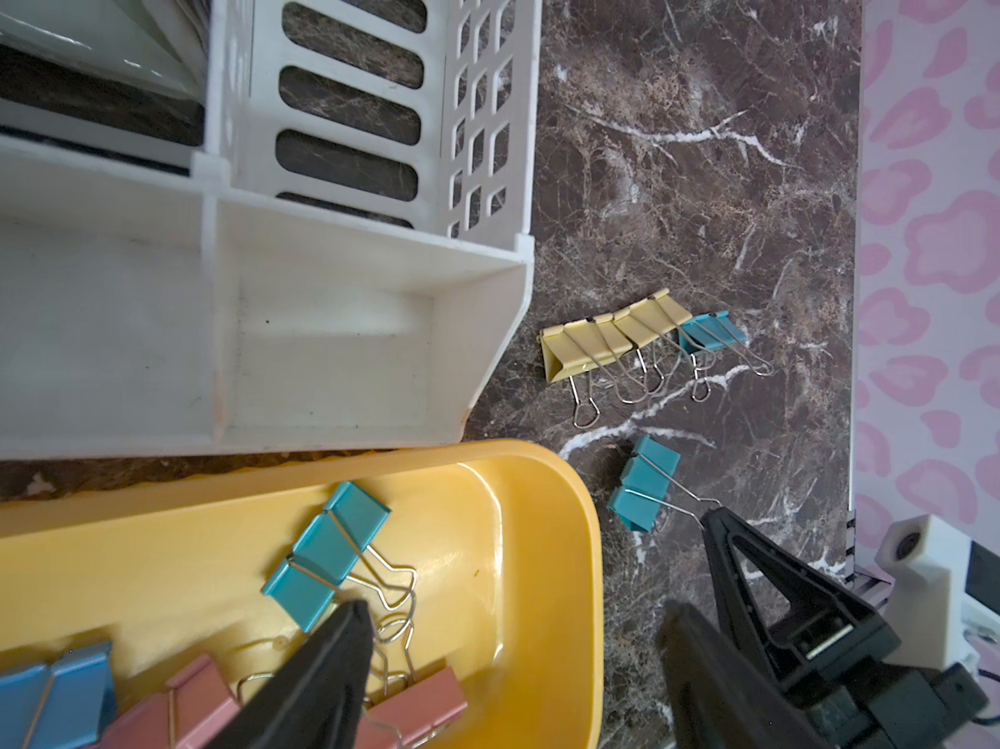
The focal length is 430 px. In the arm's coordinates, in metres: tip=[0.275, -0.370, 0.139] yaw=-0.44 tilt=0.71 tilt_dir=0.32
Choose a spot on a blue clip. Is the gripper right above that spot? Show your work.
Blue clip: at (323, 552)
Where the gripper would land: (387, 507)
Gap right in the picture ≈ -0.025 m
Gap up in the picture ≈ -0.014 m
Picture right, in the arm's axes = (cos(yaw), sin(yaw)) = (cos(-0.44), sin(-0.44)) = (0.905, -0.426)
Picture up, in the arm's axes = (-sin(yaw), cos(yaw)) = (0.426, 0.905)
Move = gap right · picture right + gap up · picture up = -0.025 · (0.905, -0.426) + (-0.014) · (0.426, 0.905) = (-0.029, -0.002) m
New position = tip + move = (0.275, -0.370) + (-0.029, -0.002) = (0.246, -0.372) m
Length of the move = √((-0.029)² + (-0.002)²) = 0.029 m
Lined up (within 0.02 m)? 0.029 ≥ 0.02, so no
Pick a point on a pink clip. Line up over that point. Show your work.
Pink clip: at (429, 706)
Where the gripper would land: (387, 507)
Gap right in the picture ≈ 0.020 m
Gap up in the picture ≈ -0.091 m
Picture right, in the arm's axes = (cos(yaw), sin(yaw)) = (cos(-0.44), sin(-0.44)) = (0.905, -0.426)
Picture up, in the arm's axes = (-sin(yaw), cos(yaw)) = (0.426, 0.905)
Move = gap right · picture right + gap up · picture up = 0.020 · (0.905, -0.426) + (-0.091) · (0.426, 0.905) = (-0.021, -0.091) m
New position = tip + move = (0.275, -0.370) + (-0.021, -0.091) = (0.254, -0.461) m
Length of the move = √((-0.021)² + (-0.091)²) = 0.093 m
Lined up before moving (within 0.02 m)? 0.093 ≥ 0.02, so no
